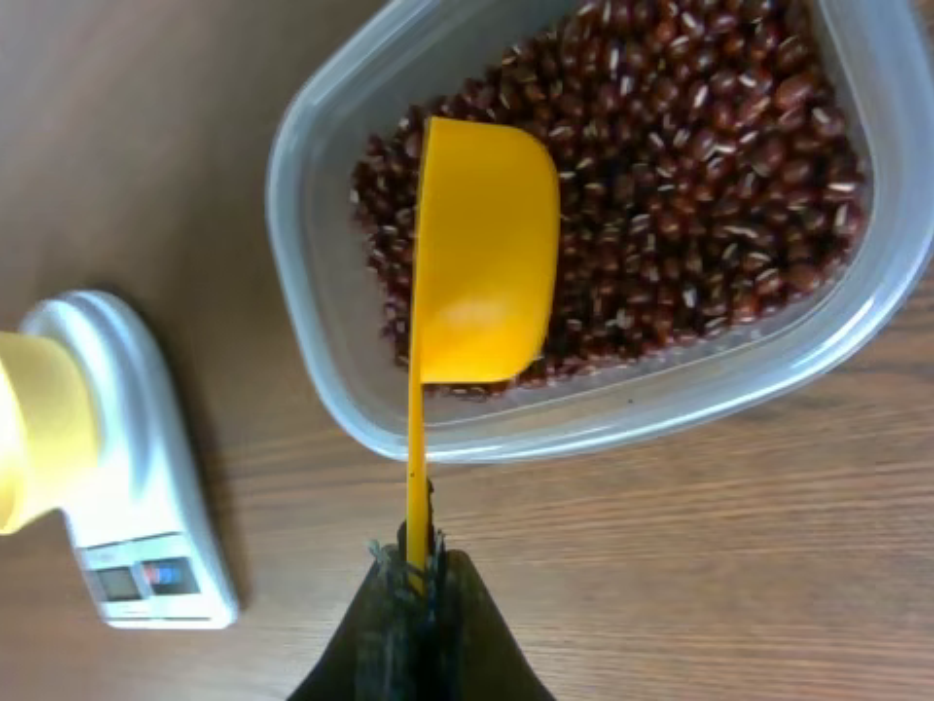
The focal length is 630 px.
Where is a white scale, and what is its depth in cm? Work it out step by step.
Location: (139, 526)
Edge pixels: (69, 292), (170, 628)
Size in the image = √((170 - 69)² + (628 - 292)²) = 351 px
Actual size ≈ 21.8 cm
Depth = focal length × actual size / size in the image = 630 × 21.8 / 351 = 39.1 cm
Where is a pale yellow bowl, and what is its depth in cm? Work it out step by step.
Location: (39, 411)
Edge pixels: (4, 334), (31, 519)
Size in the image = √((31 - 4)² + (519 - 334)²) = 187 px
Actual size ≈ 10.3 cm
Depth = focal length × actual size / size in the image = 630 × 10.3 / 187 = 34.7 cm
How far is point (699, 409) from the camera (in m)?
0.133
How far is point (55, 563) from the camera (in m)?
0.535
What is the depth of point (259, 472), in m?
0.343
